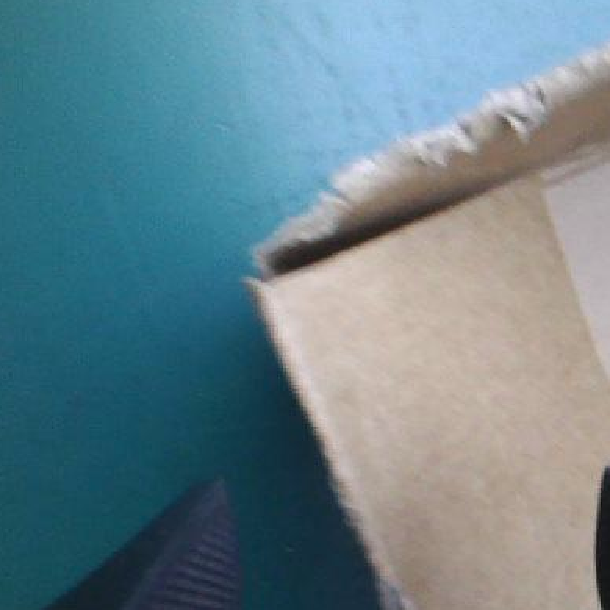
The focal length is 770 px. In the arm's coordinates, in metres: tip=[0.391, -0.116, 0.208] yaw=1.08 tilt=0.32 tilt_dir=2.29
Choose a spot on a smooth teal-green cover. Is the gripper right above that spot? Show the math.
Smooth teal-green cover: at (113, 139)
Going straight down, the gripper lands at: (368, 408)
Offset right in the image ≈ -0.071 m
Offset up in the image ≈ 0.082 m
Image right, in the arm's axes = (cos(yaw), sin(yaw)) = (cos(1.08), sin(1.08)) = (0.471, 0.882)
Image up, in the arm's axes = (-sin(yaw), cos(yaw)) = (-0.882, 0.471)
Move = offset right × image right + offset up × image up = -0.071 × (0.471, 0.882) + 0.082 × (-0.882, 0.471) = (-0.106, -0.024) m
Goal = tip + move = (0.391, -0.116) + (-0.106, -0.024) = (0.285, -0.140) m
Distance to move = √((-0.106)² + (-0.024)²) = 0.109 m
Lined up (within 0.02 m)? 0.109 ≥ 0.02, so no
